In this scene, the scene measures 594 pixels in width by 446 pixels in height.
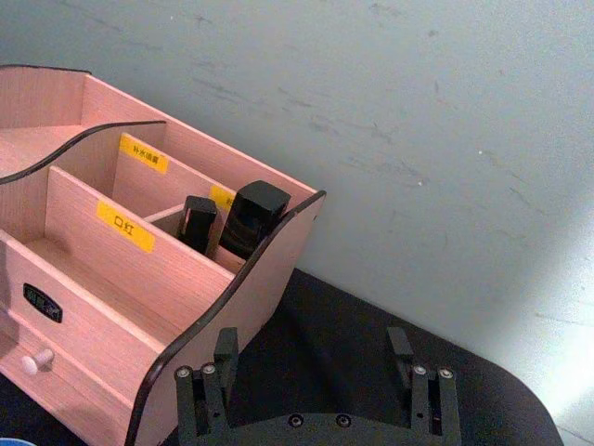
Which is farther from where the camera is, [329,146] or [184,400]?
[329,146]

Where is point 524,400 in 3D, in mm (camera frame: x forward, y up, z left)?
(381, -186, -242)

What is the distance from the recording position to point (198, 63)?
400 millimetres

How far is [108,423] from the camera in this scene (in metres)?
0.218

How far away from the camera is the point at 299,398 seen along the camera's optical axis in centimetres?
28.5

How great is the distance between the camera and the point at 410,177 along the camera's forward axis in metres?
0.378

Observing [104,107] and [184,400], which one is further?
[104,107]

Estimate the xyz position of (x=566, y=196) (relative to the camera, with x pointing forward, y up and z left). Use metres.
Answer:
(0.344, 0.025, -0.258)

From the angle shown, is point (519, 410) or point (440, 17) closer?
point (440, 17)

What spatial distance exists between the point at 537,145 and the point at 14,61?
617mm

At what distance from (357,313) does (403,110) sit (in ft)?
0.721

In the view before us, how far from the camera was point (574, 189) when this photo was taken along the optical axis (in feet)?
1.117

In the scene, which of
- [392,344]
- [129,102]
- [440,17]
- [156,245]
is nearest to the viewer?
[392,344]

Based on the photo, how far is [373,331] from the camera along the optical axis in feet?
1.280

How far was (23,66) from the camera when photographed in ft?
1.017

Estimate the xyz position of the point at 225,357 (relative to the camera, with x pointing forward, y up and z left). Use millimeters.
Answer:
(144, -53, 27)

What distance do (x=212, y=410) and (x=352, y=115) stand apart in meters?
0.319

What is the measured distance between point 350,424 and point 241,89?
365 millimetres

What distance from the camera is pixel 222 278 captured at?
0.715 feet

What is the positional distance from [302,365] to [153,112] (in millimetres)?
267

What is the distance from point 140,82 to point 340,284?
0.338 m

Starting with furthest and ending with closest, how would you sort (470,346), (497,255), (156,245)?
(470,346)
(497,255)
(156,245)

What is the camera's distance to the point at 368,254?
421 mm
